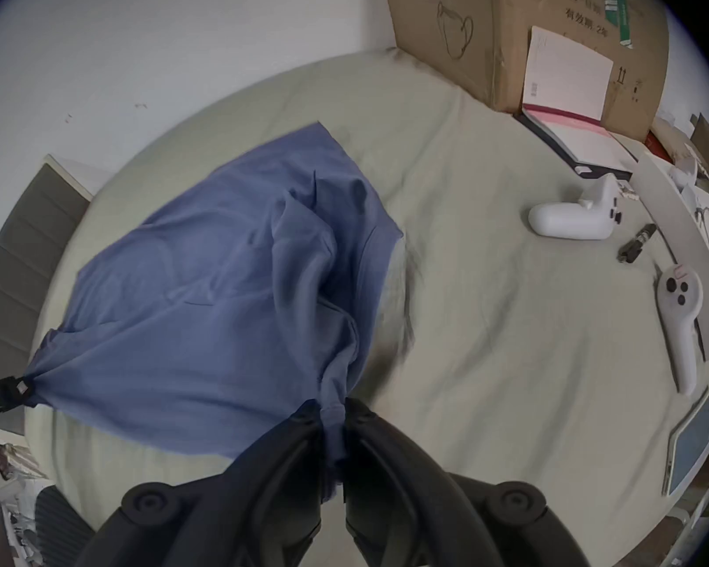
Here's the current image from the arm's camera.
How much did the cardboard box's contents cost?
The photo can't tell me what they cost.

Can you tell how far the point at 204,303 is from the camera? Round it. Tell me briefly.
Maybe 22 centimeters.

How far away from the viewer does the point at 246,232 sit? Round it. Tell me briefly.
24 centimeters or so.

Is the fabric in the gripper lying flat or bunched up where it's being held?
Bunched up

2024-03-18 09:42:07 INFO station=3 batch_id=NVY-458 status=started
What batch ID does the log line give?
The batch ID is NVY-458.

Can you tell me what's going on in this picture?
A black gripper is holding part of a blue cloth on a pale, cloth-covered table, with white handheld devices, a notebook and a cardboard box off to the right.

